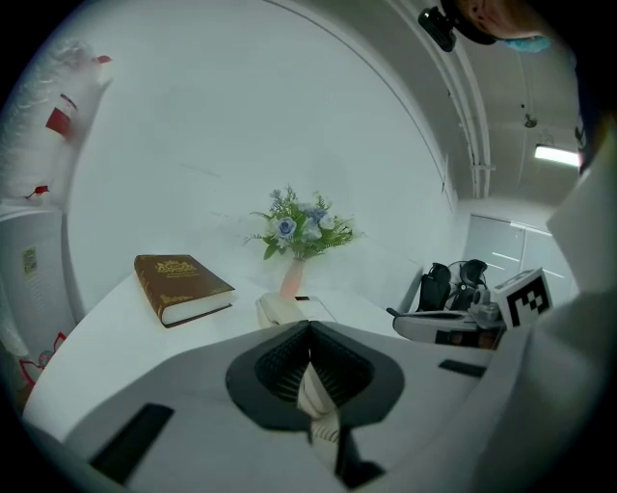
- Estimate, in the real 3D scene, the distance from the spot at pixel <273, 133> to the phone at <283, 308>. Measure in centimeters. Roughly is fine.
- 54 cm.
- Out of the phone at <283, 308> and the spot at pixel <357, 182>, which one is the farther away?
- The spot at pixel <357, 182>.
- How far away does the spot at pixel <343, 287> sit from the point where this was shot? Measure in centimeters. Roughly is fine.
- 76 cm.
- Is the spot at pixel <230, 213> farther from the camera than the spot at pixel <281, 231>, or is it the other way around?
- The spot at pixel <230, 213>.
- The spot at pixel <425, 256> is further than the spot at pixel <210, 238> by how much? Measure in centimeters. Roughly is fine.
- 96 cm.
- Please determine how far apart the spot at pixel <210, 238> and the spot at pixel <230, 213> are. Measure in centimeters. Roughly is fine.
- 10 cm.
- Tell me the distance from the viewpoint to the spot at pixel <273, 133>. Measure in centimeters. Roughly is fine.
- 42 cm.
